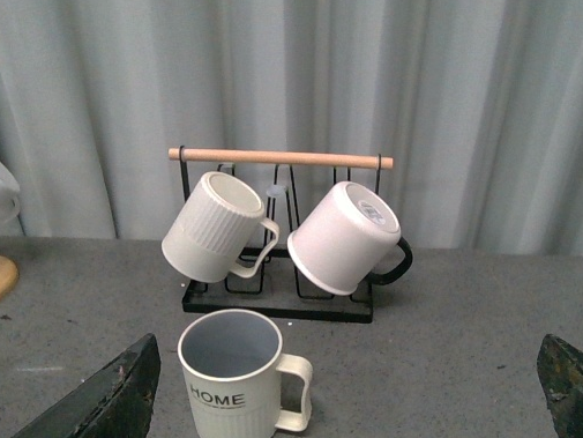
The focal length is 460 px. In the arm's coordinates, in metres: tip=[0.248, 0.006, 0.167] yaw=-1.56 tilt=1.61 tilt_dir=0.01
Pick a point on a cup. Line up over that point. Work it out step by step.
Cup: at (234, 399)
Spot straight below the gripper: below the image
Gap right in the image ≈ -0.063 m
Gap up in the image ≈ 0.174 m
Image right, in the arm's axes = (cos(yaw), sin(yaw)) = (cos(-1.56), sin(-1.56)) = (0.011, -1.000)
Image up, in the arm's axes = (-sin(yaw), cos(yaw)) = (1.000, 0.011)
Move = gap right × image right + gap up × image up = -0.063 × (0.011, -1.000) + 0.174 × (1.000, 0.011) = (0.173, 0.065) m
Target = tip + move = (0.248, 0.006) + (0.173, 0.065) = (0.421, 0.071) m
Length of the move = √(0.173² + 0.065²) = 0.185 m
Lined up to begin with (within 0.02 m)? 0.185 ≥ 0.02, so no
